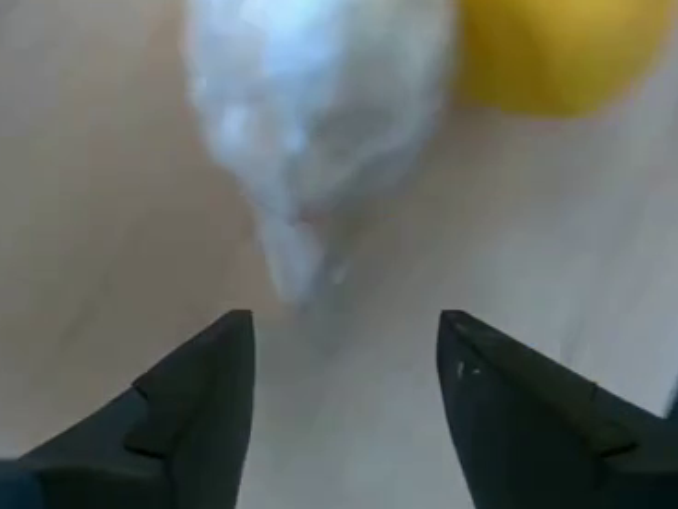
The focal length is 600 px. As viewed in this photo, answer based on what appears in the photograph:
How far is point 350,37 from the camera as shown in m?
0.091

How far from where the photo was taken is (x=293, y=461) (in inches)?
5.33

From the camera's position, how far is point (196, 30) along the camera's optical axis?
0.324ft

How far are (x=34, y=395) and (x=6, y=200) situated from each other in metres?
0.036

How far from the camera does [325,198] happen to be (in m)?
0.104

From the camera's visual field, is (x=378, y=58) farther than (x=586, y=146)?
No

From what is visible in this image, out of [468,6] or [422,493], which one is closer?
[468,6]

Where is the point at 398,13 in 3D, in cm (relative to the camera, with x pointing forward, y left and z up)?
(9.5, -0.9, 3.9)

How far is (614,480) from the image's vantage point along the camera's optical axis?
2.33 inches

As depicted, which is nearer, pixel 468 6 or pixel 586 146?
pixel 468 6

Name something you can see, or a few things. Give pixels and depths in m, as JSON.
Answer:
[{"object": "white garlic", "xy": [319, 67], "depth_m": 0.090}]

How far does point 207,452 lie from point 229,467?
14mm

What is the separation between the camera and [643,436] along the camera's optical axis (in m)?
0.065

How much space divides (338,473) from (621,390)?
9.5 cm

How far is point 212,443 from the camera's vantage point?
0.072m

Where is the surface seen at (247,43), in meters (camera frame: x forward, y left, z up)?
(0.091, 0.014, 0.033)

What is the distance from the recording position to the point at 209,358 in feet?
0.268
